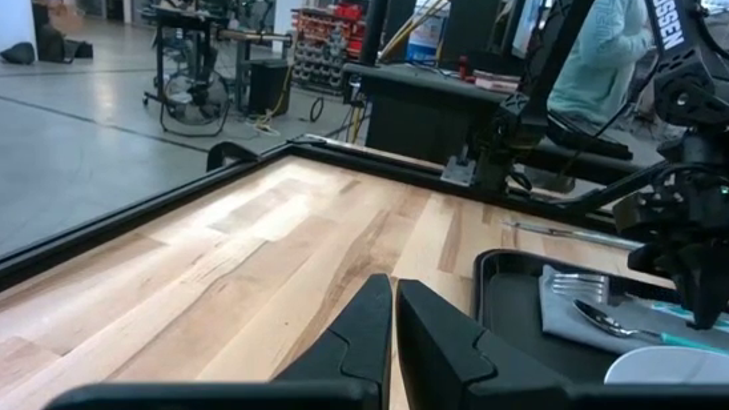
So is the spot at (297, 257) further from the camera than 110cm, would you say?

no

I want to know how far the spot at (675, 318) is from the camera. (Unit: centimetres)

45.7

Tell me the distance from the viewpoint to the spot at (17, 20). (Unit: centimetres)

427.9

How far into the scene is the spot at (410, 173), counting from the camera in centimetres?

76.0

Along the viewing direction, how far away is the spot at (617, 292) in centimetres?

49.7

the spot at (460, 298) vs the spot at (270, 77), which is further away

spot at (270, 77)

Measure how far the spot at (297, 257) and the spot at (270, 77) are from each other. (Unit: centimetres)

378.8

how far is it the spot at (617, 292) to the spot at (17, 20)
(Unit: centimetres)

570.2

